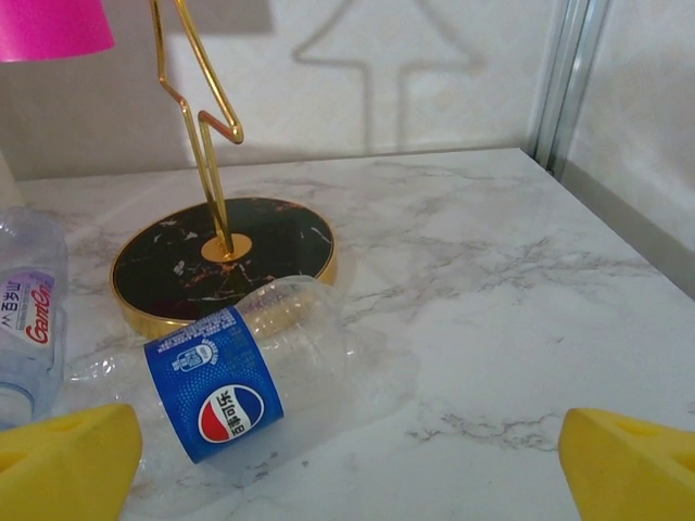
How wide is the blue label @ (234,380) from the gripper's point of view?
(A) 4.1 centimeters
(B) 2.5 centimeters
(A) 4.1 centimeters
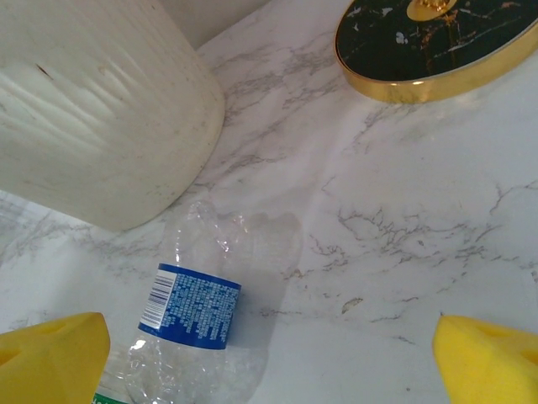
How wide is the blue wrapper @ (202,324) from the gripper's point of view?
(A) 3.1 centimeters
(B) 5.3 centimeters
(B) 5.3 centimeters
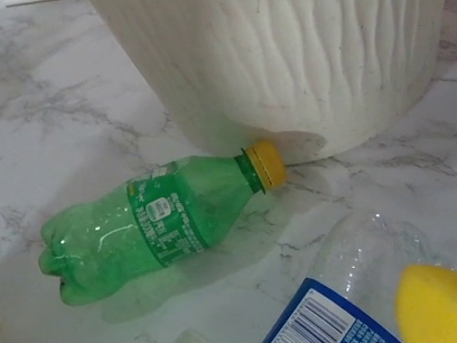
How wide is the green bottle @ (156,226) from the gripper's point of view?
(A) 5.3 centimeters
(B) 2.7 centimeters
(A) 5.3 centimeters
